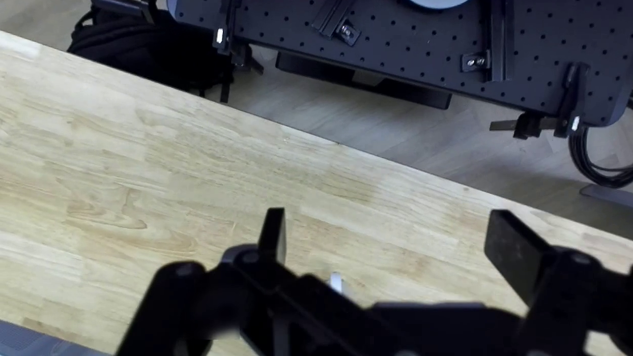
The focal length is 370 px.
Input: Which is farther from the spot the photo was taken from, the point at x=173, y=211 or the point at x=591, y=47?
Output: point at x=173, y=211
Input: Looking at this photo, is the point at x=30, y=92 or the black perforated base plate seen at x=398, y=35 farther from where the picture was taken?
Output: point at x=30, y=92
Input: In this photo, does the point at x=493, y=61 lie less than 80cm from the point the shot was taken from?
Output: Yes
Input: What's the distance between the black perforated base plate seen at x=398, y=35 and the point at x=30, y=92, in centimetres? Digits only.
Output: 61.6
Input: How far is the point at x=615, y=238 from where the picture was taken, in centimetres? Digits only.
Output: 63.9
Input: What is the distance between the camera and the point at x=350, y=111, in centimetres? Digits only.
Output: 132.7
Input: I want to know how far the point at x=302, y=72 is from the camera. Give it in centimetres. Digits only.
Output: 125.8
Input: If I drew a straight line from the point at x=173, y=211 to the point at x=615, y=238, how long would it be, in centimetres? Digits only.
Output: 76.8
